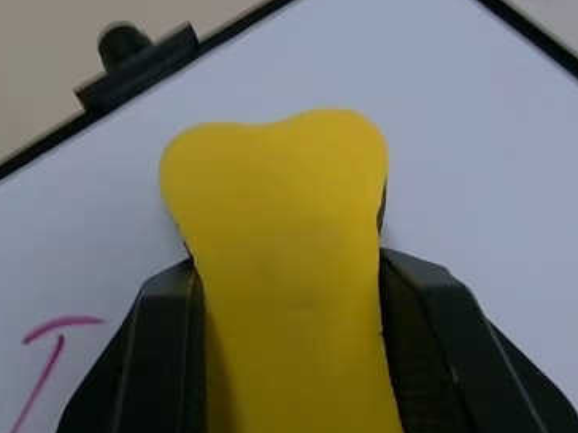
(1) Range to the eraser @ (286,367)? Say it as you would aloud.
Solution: three inches
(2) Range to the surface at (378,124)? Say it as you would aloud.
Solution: five inches
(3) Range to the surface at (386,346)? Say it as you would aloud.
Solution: four inches
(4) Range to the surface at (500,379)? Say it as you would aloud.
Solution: three inches
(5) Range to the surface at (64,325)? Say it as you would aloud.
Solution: four inches
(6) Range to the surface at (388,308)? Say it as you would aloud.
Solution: four inches
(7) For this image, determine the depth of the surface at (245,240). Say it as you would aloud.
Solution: four inches
